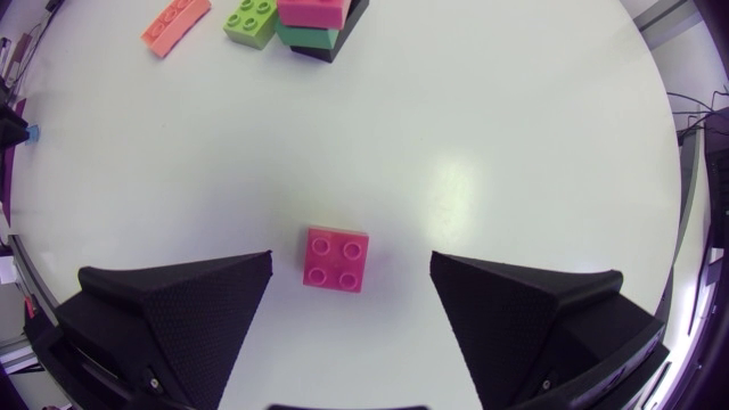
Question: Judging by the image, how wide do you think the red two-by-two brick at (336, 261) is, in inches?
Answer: Somewhere near 1.2 in.

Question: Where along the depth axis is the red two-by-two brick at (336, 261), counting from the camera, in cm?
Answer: Its depth is about 12.8 cm.

